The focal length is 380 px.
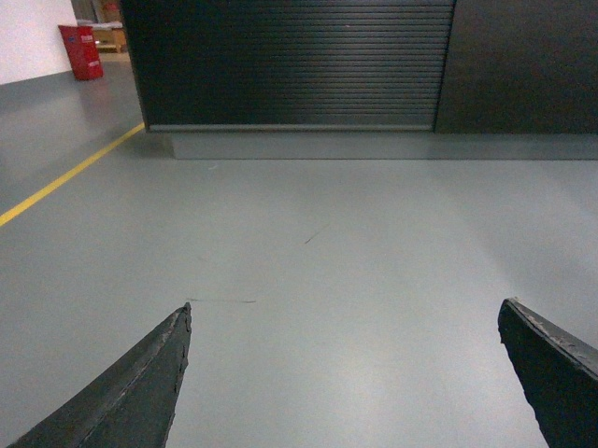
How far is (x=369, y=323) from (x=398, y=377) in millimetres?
152

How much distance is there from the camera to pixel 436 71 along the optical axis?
1.539 m

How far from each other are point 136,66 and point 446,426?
167.4 cm

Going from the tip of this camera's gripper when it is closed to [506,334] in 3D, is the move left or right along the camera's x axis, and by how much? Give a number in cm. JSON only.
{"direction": "right", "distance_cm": 4.0}

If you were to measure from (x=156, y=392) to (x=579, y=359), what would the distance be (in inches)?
3.67

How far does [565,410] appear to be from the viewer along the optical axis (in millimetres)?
75

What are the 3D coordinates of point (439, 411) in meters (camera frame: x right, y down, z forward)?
(0.244, 0.333, 0.687)

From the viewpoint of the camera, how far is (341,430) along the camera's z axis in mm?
676

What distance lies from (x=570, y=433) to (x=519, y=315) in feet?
0.092

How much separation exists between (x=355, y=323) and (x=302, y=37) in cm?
117.7

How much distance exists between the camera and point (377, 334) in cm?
85.4

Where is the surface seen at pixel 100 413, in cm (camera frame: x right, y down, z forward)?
(-3.6, 3.2, 6.6)

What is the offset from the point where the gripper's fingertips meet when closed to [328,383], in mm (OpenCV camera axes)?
(36, 288, 659)

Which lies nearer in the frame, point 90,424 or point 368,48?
point 90,424

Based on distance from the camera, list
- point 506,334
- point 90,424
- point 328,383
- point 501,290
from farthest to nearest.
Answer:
point 501,290 → point 328,383 → point 506,334 → point 90,424

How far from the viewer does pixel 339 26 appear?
1.479 meters

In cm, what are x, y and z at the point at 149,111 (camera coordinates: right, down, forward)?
(-70.6, -53.4, 168.7)

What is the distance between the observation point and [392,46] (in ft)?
4.933

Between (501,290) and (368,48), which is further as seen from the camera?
(368,48)

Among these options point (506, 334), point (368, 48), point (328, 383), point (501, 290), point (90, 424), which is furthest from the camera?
point (368, 48)

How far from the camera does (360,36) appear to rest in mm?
1494

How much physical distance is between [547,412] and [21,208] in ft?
5.889

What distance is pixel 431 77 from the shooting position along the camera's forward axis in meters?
1.552

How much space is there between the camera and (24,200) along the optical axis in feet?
4.959

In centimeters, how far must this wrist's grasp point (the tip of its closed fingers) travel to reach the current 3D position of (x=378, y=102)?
164.7

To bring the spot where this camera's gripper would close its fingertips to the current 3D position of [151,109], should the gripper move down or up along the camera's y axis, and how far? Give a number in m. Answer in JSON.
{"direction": "up", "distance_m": 0.567}
